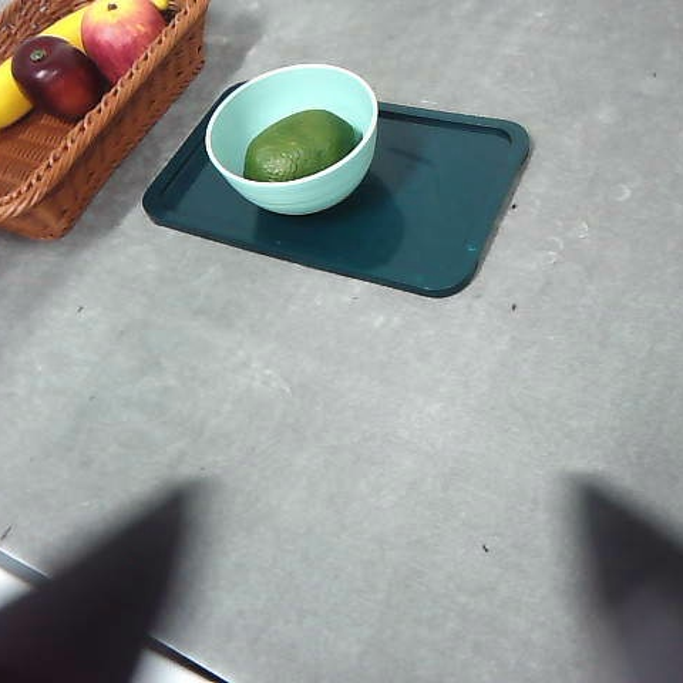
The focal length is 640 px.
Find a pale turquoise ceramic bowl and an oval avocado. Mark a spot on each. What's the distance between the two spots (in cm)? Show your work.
Pale turquoise ceramic bowl: pixel (290, 194), depth ≈ 41.2 cm
Oval avocado: pixel (298, 145), depth ≈ 43.7 cm
Offset across the image ≈ 3.9 cm
Depth offset = 43.7 - 41.2 = 2.5 cm
Straight-line distance = sqrt(offset across the image^2 + depth offset^2) = sqrt(3.9^2 + 2.5^2) = 4.6 cm
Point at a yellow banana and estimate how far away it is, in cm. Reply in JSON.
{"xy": [4, 87], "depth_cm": 52.6}
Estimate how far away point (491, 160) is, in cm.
46.8
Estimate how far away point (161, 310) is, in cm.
44.5
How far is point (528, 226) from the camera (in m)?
0.43
